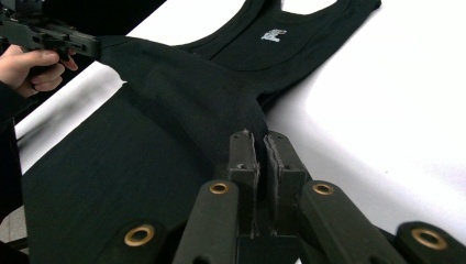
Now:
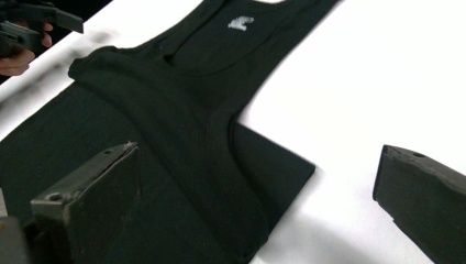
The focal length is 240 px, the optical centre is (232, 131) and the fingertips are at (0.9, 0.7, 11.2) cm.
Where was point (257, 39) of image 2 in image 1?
[291, 50]
